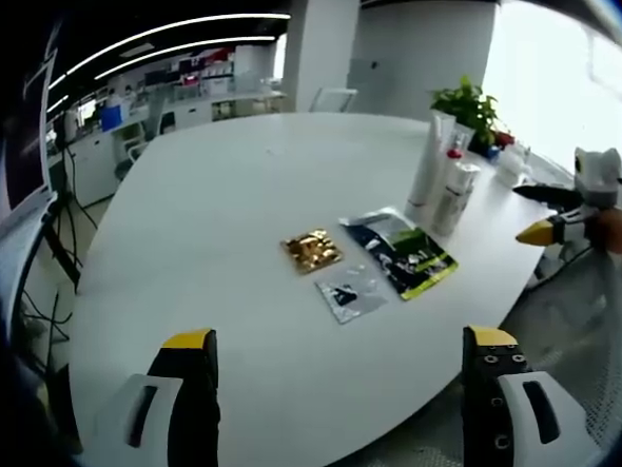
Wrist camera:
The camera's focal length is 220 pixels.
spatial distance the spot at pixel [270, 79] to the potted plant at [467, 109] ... 473.2 centimeters.
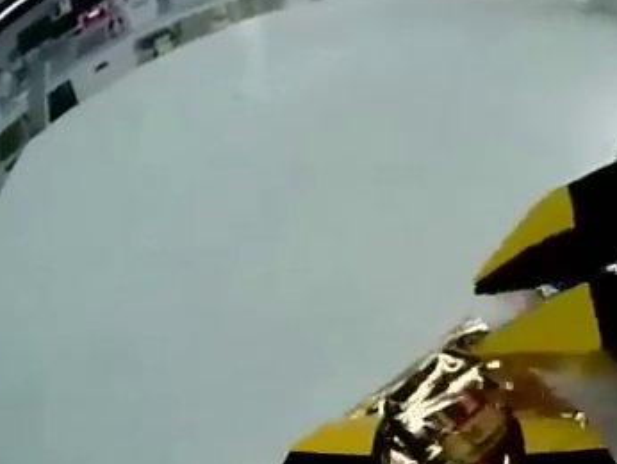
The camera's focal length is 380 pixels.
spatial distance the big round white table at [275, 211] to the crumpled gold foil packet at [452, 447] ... 16.0 centimeters.
